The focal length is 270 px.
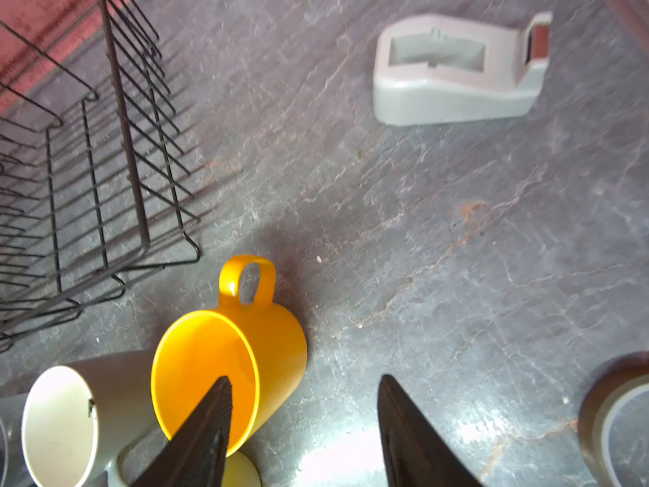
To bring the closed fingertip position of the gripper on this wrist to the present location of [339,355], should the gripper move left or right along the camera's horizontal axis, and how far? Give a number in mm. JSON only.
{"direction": "right", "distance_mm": 20}

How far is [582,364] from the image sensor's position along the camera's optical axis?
202 millimetres

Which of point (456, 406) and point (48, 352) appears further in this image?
point (48, 352)

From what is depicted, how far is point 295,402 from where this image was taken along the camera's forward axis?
0.811 ft

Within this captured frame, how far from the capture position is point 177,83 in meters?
0.33

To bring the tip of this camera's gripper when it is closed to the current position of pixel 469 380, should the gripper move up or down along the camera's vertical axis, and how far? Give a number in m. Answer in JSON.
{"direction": "down", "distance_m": 0.047}

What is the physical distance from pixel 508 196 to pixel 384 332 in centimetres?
13.9

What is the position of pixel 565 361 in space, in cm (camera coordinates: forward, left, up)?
(20.5, -16.4, -7.5)

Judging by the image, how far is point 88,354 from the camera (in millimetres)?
315

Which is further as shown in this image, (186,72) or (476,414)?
(186,72)

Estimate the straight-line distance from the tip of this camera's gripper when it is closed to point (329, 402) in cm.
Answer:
16.5

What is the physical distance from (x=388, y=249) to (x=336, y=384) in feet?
0.39

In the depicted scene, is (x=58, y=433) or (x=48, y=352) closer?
(x=58, y=433)

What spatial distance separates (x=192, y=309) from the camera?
0.28m

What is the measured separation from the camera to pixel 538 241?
0.710 feet

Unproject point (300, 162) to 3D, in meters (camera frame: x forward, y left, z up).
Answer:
(0.272, 0.025, 0.076)

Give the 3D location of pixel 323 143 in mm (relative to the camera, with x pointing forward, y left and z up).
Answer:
(268, 2, 91)

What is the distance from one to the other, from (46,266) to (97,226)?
0.11 m

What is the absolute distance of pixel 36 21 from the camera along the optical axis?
1.191ft

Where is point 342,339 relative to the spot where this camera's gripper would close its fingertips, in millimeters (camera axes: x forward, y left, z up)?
(148, -22, -29)

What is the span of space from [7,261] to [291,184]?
46.4cm

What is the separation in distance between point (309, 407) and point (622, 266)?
0.816ft

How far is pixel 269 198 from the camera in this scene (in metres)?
0.28

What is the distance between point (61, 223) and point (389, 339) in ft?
1.48

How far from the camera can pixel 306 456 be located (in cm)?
23.9
